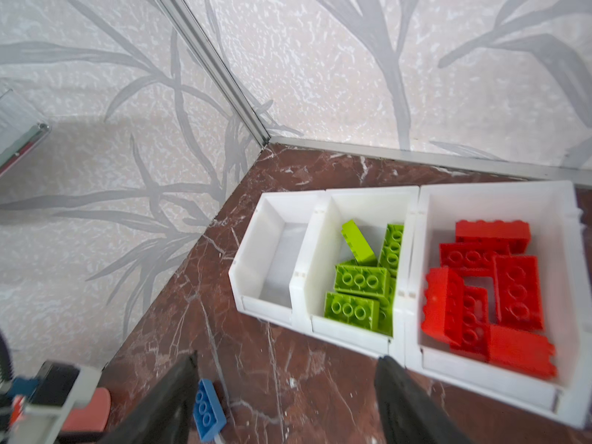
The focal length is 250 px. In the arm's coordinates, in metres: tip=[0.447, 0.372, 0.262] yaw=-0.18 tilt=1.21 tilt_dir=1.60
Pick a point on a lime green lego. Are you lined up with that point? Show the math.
Lime green lego: at (355, 310)
Going straight down, the gripper lands at: (393, 413)
Gap right in the image ≈ -0.013 m
Gap up in the image ≈ 0.091 m
Image right, in the arm's axes = (cos(yaw), sin(yaw)) = (cos(-0.18), sin(-0.18)) = (0.984, -0.179)
Image up, in the arm's axes = (-sin(yaw), cos(yaw)) = (0.179, 0.984)
Move = gap right × image right + gap up × image up = -0.013 × (0.984, -0.179) + 0.091 × (0.179, 0.984) = (0.003, 0.092) m
Target = tip + move = (0.447, 0.372) + (0.003, 0.092) = (0.450, 0.464) m
Distance to move = √(0.003² + 0.092²) = 0.092 m
Lined up (within 0.02 m)? 0.092 ≥ 0.02, so no
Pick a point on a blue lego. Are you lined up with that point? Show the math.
Blue lego: at (209, 417)
Going straight down, the gripper lands at: (393, 413)
Gap right in the image ≈ -0.241 m
Gap up in the image ≈ 0.004 m
Image right, in the arm's axes = (cos(yaw), sin(yaw)) = (cos(-0.18), sin(-0.18)) = (0.984, -0.179)
Image up, in the arm's axes = (-sin(yaw), cos(yaw)) = (0.179, 0.984)
Move = gap right × image right + gap up × image up = -0.241 × (0.984, -0.179) + 0.004 × (0.179, 0.984) = (-0.236, 0.047) m
Target = tip + move = (0.447, 0.372) + (-0.236, 0.047) = (0.211, 0.419) m
Distance to move = √((-0.236)² + 0.047²) = 0.241 m
Lined up (within 0.02 m)? 0.241 ≥ 0.02, so no
